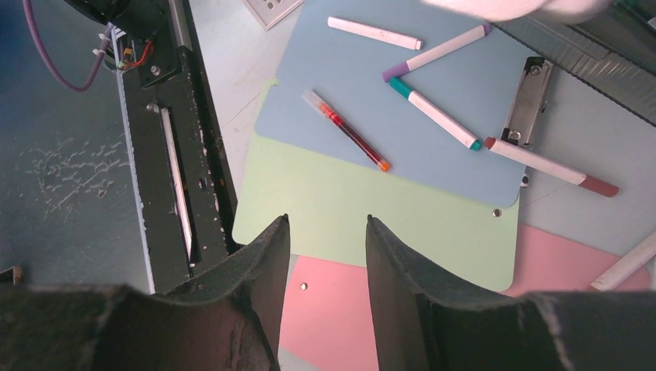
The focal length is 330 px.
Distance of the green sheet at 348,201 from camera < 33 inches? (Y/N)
Y
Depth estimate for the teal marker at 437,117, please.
About 13.7 inches
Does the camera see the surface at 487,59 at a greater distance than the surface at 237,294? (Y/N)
Y
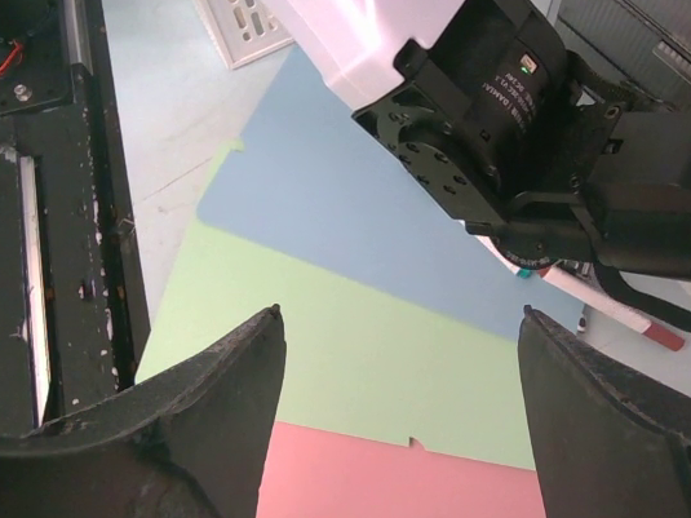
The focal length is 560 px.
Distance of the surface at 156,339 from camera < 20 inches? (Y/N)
Y
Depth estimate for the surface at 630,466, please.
About 2.8 inches
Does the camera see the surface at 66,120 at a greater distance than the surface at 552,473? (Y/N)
Y
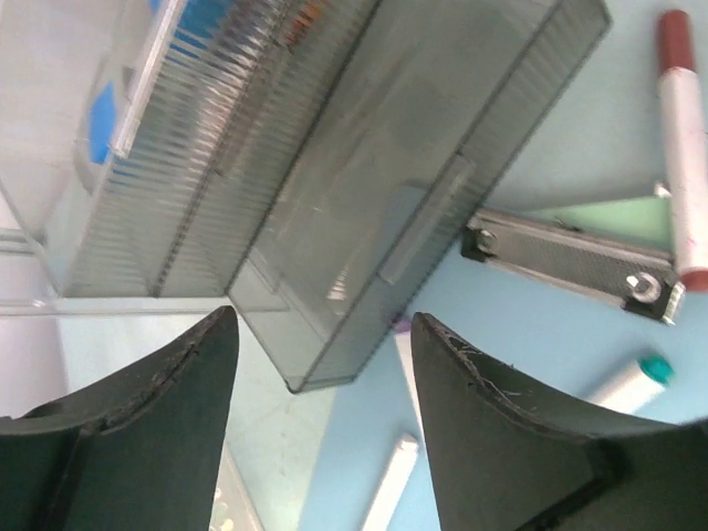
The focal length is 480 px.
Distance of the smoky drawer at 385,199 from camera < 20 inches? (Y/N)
Y
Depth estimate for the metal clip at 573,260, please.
About 8.7 inches
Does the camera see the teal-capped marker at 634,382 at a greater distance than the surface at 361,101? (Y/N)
N
